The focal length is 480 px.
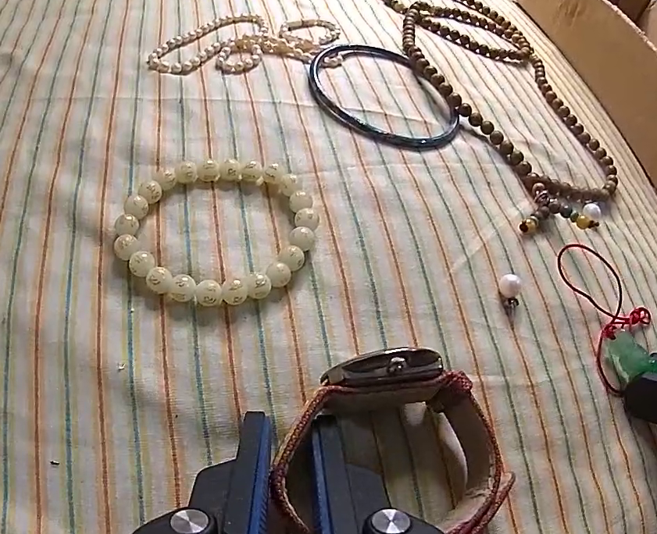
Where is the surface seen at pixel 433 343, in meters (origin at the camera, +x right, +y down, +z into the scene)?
(0.032, 0.023, 0.145)

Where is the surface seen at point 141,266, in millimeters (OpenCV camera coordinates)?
(-54, -1, 132)

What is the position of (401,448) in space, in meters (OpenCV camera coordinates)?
(0.021, 0.049, 0.125)

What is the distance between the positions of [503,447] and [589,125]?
8.24 inches

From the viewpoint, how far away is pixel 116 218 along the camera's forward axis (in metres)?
0.14

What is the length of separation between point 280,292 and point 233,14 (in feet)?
0.53

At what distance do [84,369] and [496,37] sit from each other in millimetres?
304

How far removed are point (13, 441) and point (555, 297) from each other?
0.18 metres

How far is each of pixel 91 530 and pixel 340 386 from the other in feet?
0.24

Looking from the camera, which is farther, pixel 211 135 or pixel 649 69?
pixel 649 69

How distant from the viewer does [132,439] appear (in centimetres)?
11.0

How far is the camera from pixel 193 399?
119 mm

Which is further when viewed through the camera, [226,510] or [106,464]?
[106,464]

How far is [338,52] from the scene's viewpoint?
0.22 meters

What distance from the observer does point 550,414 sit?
141 millimetres

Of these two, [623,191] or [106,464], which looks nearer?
[106,464]

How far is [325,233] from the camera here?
0.518 feet

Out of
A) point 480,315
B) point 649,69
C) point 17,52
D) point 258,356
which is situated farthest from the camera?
point 649,69

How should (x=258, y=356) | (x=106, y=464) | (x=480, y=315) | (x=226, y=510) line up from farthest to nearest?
(x=480, y=315), (x=258, y=356), (x=106, y=464), (x=226, y=510)

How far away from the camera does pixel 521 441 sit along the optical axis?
0.13m

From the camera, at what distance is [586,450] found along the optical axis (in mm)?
138

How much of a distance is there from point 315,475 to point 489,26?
0.993 feet

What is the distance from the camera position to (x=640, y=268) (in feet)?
0.63
